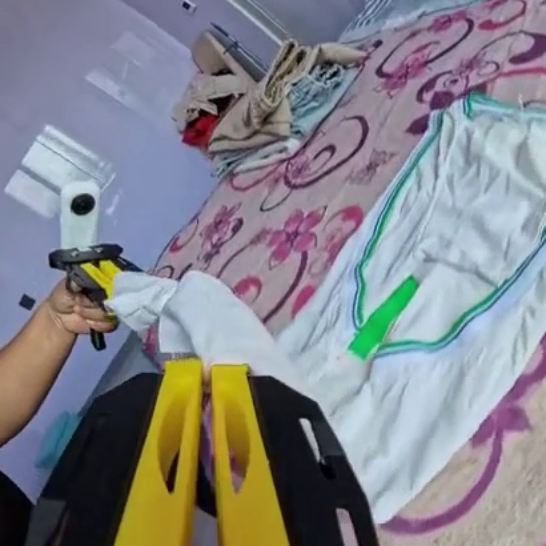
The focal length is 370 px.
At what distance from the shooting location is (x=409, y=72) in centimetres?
75.9

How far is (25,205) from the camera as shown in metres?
2.547

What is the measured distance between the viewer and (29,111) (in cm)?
244.3

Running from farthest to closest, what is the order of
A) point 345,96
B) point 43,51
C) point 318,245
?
point 43,51, point 345,96, point 318,245

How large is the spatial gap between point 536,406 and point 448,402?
7.8 centimetres

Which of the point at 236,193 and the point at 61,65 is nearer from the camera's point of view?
the point at 236,193

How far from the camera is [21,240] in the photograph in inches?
100.73

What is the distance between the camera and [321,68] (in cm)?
94.0

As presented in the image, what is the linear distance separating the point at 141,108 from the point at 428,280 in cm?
305.9

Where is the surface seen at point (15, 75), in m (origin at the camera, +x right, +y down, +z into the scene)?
(-1.854, -1.667, 2.327)

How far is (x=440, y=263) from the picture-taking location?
407 millimetres

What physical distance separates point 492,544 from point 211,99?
278.1cm

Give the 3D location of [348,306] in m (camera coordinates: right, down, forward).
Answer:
(0.092, 0.039, 0.457)

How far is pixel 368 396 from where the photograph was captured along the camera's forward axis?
361 millimetres

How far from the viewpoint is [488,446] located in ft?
0.864

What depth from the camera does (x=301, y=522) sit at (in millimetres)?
62

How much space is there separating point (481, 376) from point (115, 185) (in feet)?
10.020

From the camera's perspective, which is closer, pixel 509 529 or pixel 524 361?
pixel 509 529

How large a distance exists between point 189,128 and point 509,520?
299.4 cm

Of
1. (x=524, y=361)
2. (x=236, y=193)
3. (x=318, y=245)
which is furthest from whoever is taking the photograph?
(x=236, y=193)

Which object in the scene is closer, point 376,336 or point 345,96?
point 376,336

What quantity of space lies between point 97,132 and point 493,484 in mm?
3210

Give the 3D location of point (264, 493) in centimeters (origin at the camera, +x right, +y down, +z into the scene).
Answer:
(-0.1, 4.5, 6.8)
